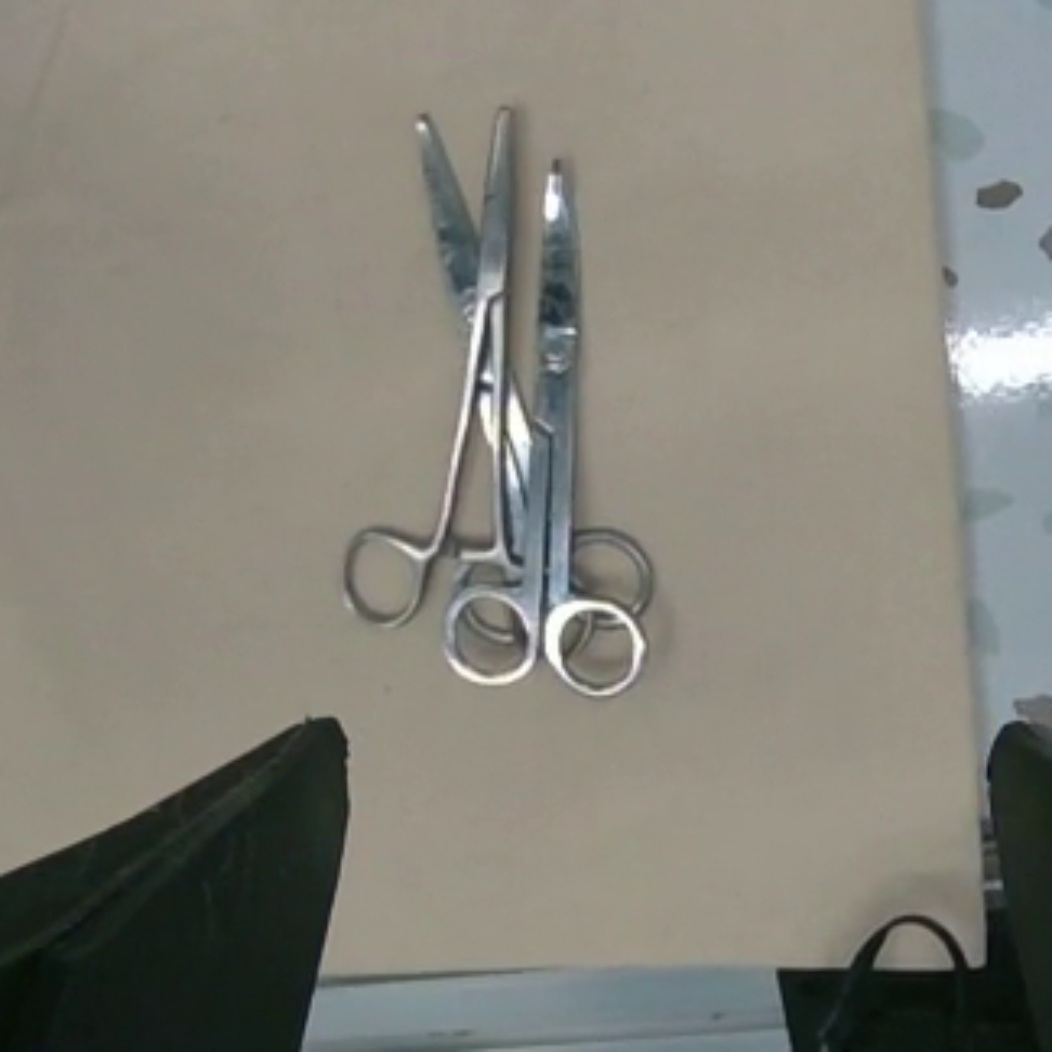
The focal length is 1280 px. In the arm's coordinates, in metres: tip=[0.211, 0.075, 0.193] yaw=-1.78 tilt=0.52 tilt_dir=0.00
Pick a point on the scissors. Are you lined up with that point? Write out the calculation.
Scissors: at (540, 595)
Going straight down, the gripper lands at: (762, 408)
Error right in the image ~ -0.058 m
Error up in the image ~ -0.051 m
Image right, in the arm's axes = (cos(yaw), sin(yaw)) = (cos(-1.78), sin(-1.78)) = (-0.208, -0.978)
Image up, in the arm's axes = (-sin(yaw), cos(yaw)) = (0.978, -0.208)
Move = error right * image right + error up * image up = -0.058 * (-0.208, -0.978) + (-0.051) * (0.978, -0.208) = (-0.038, 0.067) m
Target = tip + move = (0.211, 0.075) + (-0.038, 0.067) = (0.173, 0.142) m
Distance to move = sqrt((-0.038)**2 + 0.067**2) = 0.077 m
Lined up (within 0.02 m)? 0.077 >= 0.02, so no
